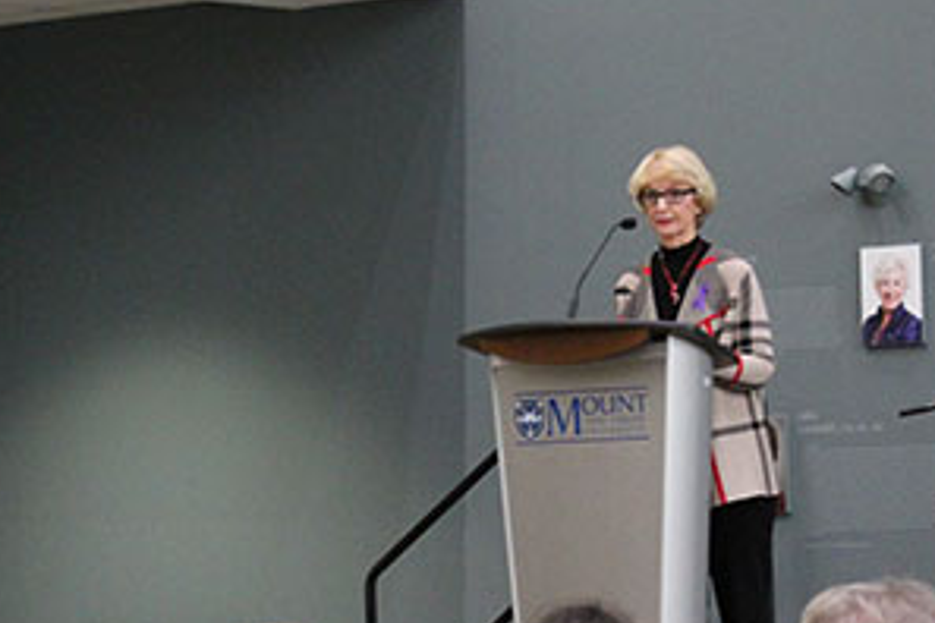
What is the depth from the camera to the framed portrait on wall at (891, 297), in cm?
932.0
